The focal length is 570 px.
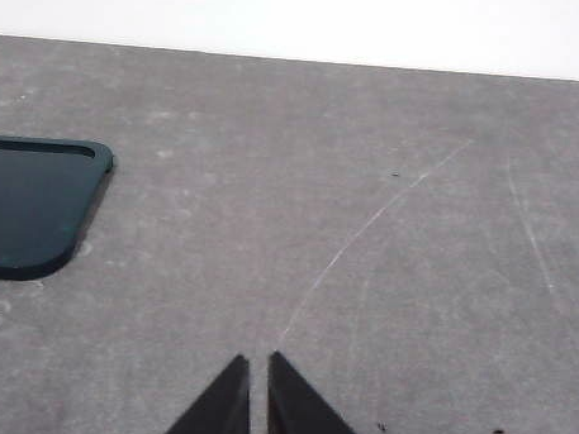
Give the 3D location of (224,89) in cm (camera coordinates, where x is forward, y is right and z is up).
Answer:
(59.4, -6.7, 13.3)

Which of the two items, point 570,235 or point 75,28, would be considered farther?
point 75,28

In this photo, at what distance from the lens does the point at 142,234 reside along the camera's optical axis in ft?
1.173

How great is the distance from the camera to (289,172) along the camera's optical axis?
0.454m

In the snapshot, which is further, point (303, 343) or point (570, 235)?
point (570, 235)

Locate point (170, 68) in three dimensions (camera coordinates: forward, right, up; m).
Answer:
(0.630, -0.131, 0.164)

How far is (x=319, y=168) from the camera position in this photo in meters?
0.464

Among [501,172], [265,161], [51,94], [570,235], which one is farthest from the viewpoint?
[51,94]

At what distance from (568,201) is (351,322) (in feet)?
0.815

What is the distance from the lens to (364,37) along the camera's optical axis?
0.686 meters

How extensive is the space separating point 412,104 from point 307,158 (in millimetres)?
192

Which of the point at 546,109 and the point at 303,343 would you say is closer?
the point at 303,343

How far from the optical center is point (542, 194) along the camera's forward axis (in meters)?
0.470

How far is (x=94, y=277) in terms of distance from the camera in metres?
0.316

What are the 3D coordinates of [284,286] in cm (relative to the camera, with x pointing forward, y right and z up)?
(33.0, -0.3, -4.1)

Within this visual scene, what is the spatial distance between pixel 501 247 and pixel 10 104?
42.3cm

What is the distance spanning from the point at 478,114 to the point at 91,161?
39.6cm

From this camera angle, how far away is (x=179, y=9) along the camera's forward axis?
2.163 feet

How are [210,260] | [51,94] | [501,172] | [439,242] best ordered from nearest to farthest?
[210,260] < [439,242] < [501,172] < [51,94]

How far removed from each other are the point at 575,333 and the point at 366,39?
45.9cm

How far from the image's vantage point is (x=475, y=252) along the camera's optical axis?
15.16 inches

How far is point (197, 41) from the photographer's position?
2.225 feet

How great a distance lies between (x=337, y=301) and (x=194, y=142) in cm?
21.9
